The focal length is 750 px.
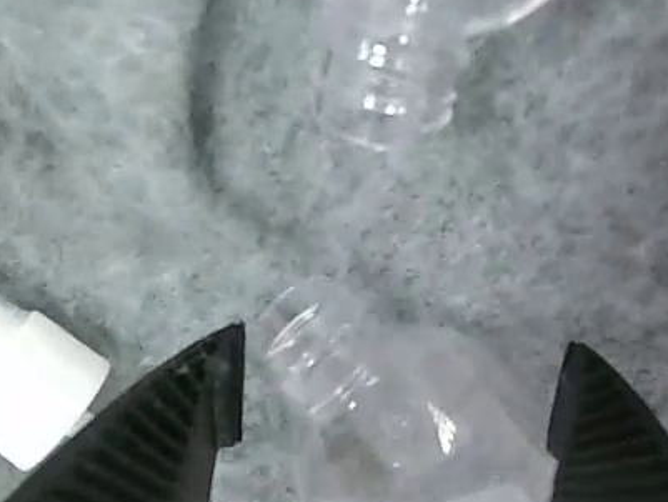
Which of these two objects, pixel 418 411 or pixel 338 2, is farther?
pixel 418 411

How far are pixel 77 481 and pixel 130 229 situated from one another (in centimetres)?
5.0

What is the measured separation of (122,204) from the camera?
0.426 ft

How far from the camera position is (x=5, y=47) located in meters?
0.117

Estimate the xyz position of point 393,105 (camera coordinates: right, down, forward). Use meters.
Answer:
(0.010, -0.024, 0.123)

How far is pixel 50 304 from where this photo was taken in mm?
138

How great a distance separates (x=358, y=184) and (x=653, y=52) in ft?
0.171

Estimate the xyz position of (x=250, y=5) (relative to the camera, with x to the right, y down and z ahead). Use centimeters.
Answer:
(-1.3, -3.8, 11.5)

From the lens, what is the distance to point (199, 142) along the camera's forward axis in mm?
125

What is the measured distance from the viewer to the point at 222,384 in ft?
0.393

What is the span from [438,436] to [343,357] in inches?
1.11

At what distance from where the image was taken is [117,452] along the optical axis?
101mm

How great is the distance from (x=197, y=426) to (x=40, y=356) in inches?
1.37

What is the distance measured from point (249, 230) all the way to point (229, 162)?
1.3cm

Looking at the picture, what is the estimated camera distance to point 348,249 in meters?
0.135

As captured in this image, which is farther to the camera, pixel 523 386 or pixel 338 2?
pixel 523 386

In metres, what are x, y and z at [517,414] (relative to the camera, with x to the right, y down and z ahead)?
(0.037, 0.033, 0.154)

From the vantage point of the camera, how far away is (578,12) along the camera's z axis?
0.387ft

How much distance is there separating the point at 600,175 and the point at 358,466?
0.076 meters

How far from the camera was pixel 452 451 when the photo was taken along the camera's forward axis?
0.518 ft
